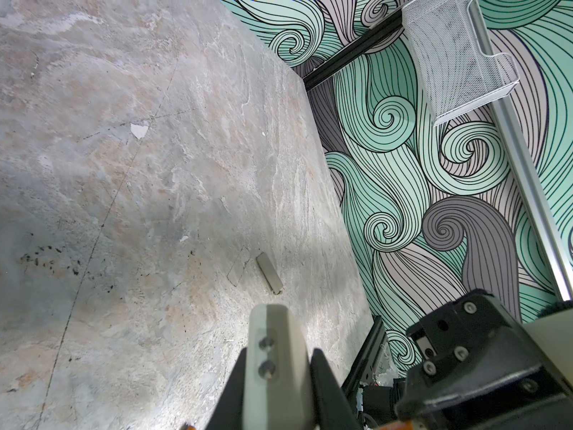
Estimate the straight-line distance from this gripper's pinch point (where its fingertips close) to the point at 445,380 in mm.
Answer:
78

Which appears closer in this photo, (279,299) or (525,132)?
(279,299)

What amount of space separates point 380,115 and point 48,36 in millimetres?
718

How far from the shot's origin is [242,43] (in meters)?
0.494

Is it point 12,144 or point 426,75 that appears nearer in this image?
point 12,144

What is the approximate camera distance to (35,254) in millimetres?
154

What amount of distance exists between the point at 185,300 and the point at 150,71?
0.246 meters

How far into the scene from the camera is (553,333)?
134 mm

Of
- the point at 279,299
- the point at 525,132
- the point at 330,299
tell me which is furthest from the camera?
the point at 525,132

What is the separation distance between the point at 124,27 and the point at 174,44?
69mm

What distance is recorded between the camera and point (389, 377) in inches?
24.80

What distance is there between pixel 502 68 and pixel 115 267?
2.489ft

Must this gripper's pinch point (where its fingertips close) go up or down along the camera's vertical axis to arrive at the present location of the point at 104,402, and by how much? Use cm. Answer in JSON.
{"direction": "down", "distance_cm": 6.9}

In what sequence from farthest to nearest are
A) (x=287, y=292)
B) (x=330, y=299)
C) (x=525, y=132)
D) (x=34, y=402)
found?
(x=525, y=132)
(x=330, y=299)
(x=287, y=292)
(x=34, y=402)

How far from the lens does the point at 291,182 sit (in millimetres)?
496

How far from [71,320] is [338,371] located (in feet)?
1.379

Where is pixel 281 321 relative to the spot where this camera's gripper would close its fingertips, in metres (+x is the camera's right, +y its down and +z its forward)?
(0.002, -0.018, -0.009)

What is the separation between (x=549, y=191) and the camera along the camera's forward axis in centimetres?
55.5

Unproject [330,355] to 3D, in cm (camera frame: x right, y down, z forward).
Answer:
(7.8, 23.5, 42.9)

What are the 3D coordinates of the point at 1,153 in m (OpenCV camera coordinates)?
(-0.191, -0.039, 0.155)

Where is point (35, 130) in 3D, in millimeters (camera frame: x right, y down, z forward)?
(-187, -58, 174)

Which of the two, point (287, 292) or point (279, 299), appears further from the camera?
point (287, 292)

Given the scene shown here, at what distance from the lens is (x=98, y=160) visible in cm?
20.4

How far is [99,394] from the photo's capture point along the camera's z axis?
0.526 ft

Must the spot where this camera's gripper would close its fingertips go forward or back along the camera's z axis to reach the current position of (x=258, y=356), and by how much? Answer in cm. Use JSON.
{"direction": "back", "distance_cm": 2.0}

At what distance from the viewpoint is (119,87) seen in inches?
9.46

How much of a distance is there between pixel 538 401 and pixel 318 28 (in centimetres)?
76.2
